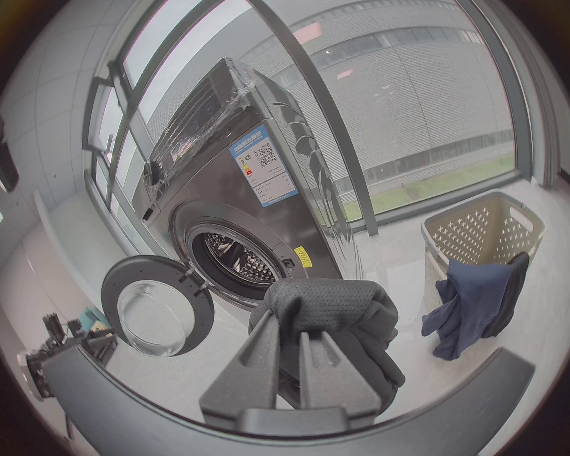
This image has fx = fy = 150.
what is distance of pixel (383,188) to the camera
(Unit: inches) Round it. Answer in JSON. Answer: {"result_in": 35}
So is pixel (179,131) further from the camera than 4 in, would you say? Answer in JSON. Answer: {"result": true}
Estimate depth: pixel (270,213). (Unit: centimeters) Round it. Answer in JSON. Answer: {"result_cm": 26}
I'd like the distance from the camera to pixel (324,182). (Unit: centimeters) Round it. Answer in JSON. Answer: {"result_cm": 36}
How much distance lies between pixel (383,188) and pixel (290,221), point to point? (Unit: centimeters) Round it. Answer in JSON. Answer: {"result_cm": 92}
